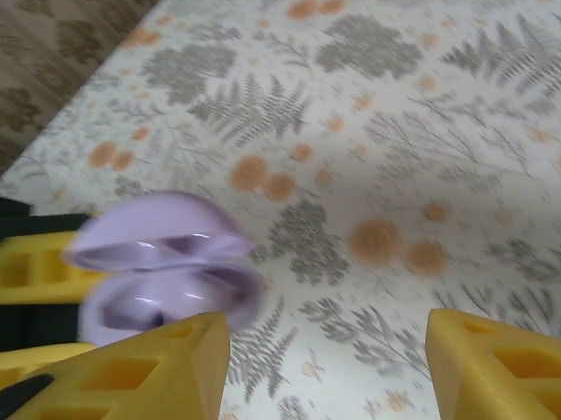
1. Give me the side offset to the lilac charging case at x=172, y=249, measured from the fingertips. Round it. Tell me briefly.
Estimate: 4 centimetres to the left.
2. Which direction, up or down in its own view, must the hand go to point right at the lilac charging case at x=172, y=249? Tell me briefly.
In the picture, up.
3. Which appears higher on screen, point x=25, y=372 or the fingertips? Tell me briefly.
In the camera image, the fingertips appear higher than point x=25, y=372.
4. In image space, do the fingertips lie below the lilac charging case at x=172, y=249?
Yes.
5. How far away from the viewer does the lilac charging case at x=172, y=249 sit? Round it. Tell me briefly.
Roughly 10 centimetres from the viewpoint.
